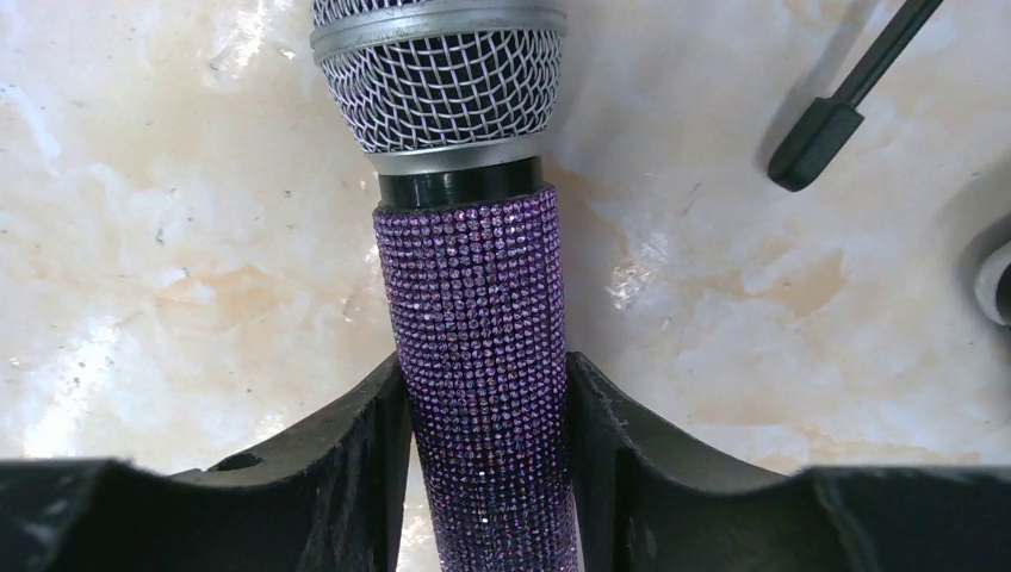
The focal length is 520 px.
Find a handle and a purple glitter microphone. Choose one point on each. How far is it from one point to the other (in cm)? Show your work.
Handle: pixel (472, 261), depth ≈ 10.2 cm
Purple glitter microphone: pixel (440, 66), depth ≈ 9.1 cm
Difference in the image plane ≈ 3.4 cm
Depth difference = 10.2 - 9.1 = 1.1 cm
Straight-line distance = sqrt(difference in the image plane^2 + depth difference^2) = sqrt(3.4^2 + 1.1^2) = 3.6 cm
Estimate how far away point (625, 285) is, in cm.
14.4
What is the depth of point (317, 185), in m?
0.140
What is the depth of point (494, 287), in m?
0.105
